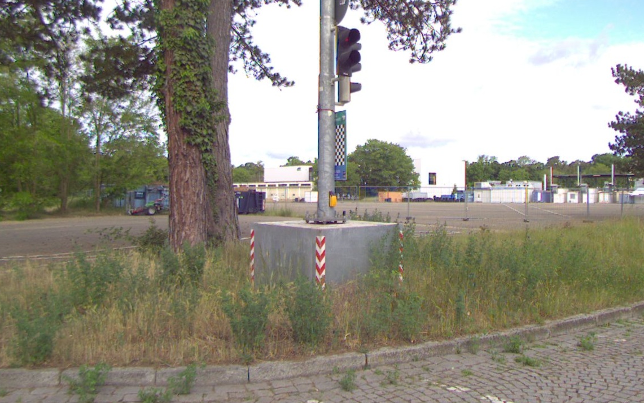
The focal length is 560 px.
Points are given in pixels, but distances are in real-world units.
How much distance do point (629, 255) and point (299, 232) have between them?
7.52 m

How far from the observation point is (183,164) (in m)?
9.09

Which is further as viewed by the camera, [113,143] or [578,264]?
[113,143]

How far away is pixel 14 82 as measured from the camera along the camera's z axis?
83.6 feet

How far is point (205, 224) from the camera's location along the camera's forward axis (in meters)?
10.5

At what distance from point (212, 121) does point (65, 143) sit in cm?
2057

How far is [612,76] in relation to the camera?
133 feet

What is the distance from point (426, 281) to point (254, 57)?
10.8 m

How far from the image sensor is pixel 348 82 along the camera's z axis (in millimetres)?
7186

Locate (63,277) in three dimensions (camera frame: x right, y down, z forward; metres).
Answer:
(-2.91, 0.82, 6.33)

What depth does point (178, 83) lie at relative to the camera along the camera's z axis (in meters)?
8.87

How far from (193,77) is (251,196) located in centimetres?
3010

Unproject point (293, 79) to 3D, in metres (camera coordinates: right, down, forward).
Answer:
(-0.88, -3.54, 16.69)

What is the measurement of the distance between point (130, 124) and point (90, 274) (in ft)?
97.7

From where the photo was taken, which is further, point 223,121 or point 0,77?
point 0,77

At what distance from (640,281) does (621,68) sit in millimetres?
37651

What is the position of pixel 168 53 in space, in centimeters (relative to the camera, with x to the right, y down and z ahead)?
(-246, -228, 886)

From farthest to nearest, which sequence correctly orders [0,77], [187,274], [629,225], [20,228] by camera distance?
[0,77] > [20,228] > [629,225] > [187,274]

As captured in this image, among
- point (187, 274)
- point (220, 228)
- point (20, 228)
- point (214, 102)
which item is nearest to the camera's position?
point (187, 274)

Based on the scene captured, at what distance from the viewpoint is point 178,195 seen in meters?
9.07

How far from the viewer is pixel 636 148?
3657cm

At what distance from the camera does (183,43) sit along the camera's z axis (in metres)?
8.81

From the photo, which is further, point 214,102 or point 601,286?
point 214,102
